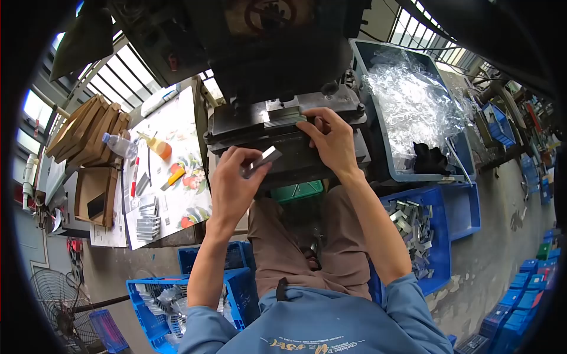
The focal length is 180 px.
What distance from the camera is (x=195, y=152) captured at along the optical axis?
438 millimetres

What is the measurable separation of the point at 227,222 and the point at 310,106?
260 millimetres

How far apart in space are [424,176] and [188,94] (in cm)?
77.6

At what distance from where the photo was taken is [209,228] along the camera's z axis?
26.7cm

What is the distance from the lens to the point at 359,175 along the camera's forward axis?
0.983 feet

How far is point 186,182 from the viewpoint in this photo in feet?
1.39

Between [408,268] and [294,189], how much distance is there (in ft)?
2.78

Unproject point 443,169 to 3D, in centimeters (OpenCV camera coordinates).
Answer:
(48.2, -6.1, 42.1)

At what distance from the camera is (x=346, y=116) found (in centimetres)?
34.6

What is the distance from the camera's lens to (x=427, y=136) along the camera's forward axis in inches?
16.82

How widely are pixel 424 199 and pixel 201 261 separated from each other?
106.6 centimetres

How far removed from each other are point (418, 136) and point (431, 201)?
1.887 ft

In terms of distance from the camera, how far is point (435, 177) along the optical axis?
400mm

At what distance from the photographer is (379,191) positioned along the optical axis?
3.038 ft

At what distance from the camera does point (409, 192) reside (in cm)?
80.8

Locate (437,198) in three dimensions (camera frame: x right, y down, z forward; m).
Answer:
(0.791, 0.050, 0.745)

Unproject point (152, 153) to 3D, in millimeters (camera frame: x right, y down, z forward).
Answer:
(-453, -117, 457)
